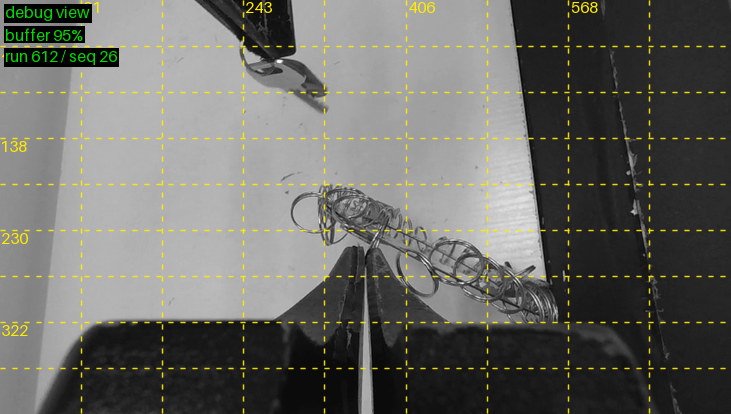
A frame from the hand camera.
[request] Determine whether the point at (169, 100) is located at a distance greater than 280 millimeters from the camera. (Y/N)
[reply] Y
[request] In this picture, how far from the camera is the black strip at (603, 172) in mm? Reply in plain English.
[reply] The black strip at (603, 172) sits about 261 millimeters away.
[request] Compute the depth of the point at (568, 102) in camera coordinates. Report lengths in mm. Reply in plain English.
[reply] 278 millimeters from the camera.
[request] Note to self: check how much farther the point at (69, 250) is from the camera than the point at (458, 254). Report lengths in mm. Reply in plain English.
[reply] It's 262 millimeters deeper.
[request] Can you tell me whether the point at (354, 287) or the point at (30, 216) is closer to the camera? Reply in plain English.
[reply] The point at (354, 287) is closer.
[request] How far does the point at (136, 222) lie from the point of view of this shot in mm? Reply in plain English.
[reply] 496 millimeters from the camera.
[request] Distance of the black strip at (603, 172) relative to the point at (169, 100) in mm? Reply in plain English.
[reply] Somewhere around 512 millimeters.
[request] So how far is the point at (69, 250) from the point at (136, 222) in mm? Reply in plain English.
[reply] About 167 millimeters apart.
